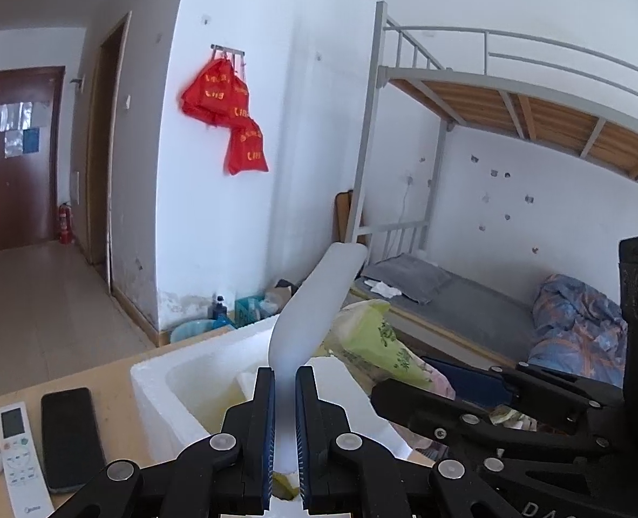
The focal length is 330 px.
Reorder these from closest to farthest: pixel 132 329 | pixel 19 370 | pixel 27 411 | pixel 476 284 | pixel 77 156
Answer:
pixel 27 411, pixel 19 370, pixel 132 329, pixel 476 284, pixel 77 156

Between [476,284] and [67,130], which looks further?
[67,130]

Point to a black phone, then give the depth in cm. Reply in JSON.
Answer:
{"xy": [70, 439], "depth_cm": 25.9}

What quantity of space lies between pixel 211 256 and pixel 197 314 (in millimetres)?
351

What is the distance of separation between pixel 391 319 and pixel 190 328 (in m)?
1.042

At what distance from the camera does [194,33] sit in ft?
3.998

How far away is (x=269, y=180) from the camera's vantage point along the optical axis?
188.7 cm

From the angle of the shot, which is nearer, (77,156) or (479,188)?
(479,188)

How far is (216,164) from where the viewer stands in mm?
1582

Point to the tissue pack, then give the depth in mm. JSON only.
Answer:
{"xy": [367, 336], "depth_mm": 140}

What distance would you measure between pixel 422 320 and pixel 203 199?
119.1cm

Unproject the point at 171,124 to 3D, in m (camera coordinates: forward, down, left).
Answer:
(1.319, -0.630, 0.649)

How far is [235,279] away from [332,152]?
1.089 meters

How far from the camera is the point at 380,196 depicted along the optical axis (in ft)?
8.087

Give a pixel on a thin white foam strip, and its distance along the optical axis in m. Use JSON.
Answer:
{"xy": [313, 309], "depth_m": 0.130}

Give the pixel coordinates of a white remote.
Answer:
(19, 461)

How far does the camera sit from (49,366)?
1247mm

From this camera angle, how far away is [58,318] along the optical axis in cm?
165.2

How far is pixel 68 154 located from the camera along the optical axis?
2.808 metres

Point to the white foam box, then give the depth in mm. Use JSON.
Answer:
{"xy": [168, 401], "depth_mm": 191}

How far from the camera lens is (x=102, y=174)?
225.8cm

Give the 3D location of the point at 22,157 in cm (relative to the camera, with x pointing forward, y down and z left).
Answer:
(236.9, -120.9, 309.3)

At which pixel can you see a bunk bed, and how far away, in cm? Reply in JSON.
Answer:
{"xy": [524, 94], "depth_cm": 94.3}
